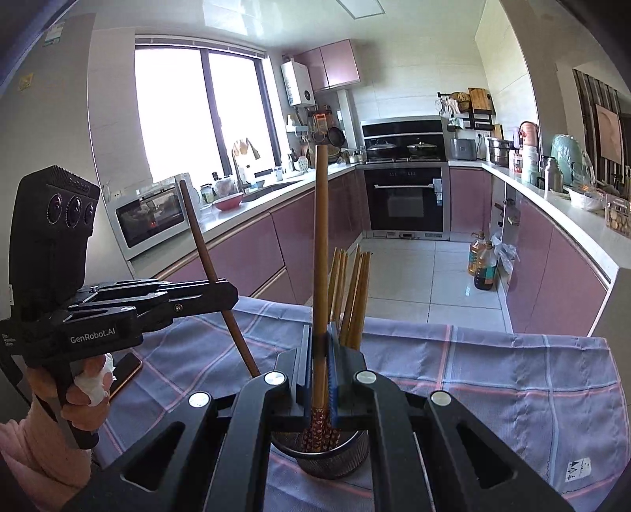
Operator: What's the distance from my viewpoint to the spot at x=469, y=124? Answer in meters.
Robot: That's 1.820m.
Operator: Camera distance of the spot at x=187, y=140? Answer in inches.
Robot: It's 52.8in away.
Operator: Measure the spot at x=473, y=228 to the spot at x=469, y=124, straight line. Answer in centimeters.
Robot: Best guess: 115.7cm.
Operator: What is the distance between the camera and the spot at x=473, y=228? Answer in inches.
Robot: Roughly 77.1in.
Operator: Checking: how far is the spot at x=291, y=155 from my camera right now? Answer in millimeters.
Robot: Close to 2175mm.
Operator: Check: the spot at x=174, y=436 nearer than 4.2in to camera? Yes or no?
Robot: Yes
